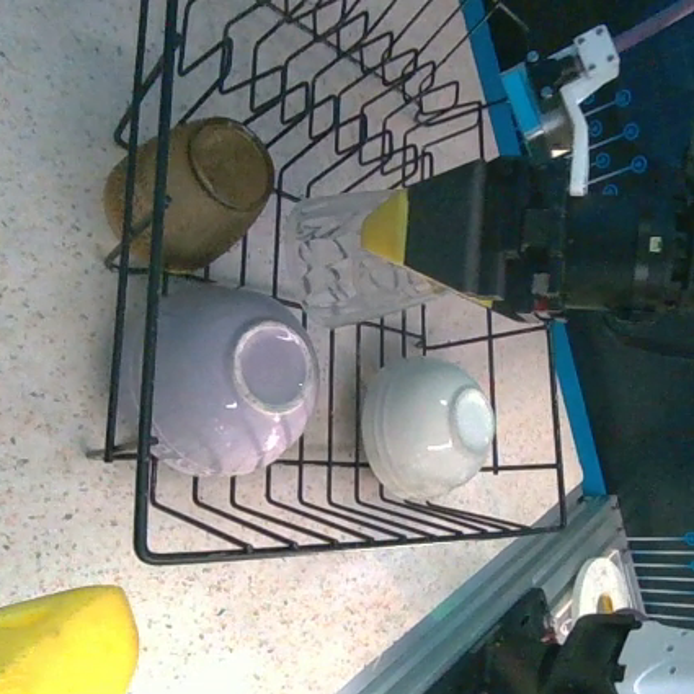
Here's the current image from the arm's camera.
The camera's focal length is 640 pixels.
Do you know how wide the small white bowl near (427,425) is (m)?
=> Around 0.097 metres, I'd say.
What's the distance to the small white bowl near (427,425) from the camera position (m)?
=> It's roughly 0.453 metres from the lens.
